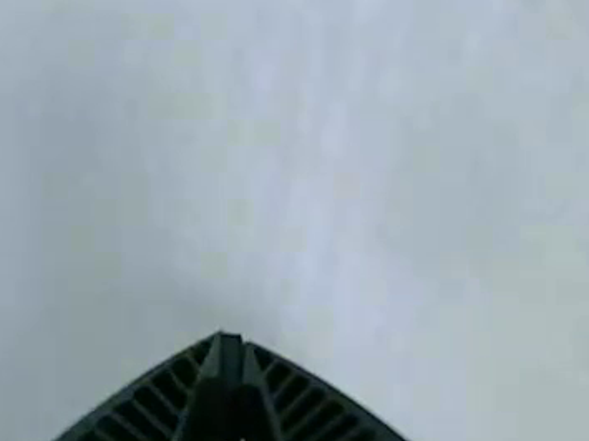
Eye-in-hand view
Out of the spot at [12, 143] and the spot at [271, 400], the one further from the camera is the spot at [12, 143].
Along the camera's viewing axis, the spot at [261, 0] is 7.1 inches out.
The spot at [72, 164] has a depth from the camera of 7.2 inches.
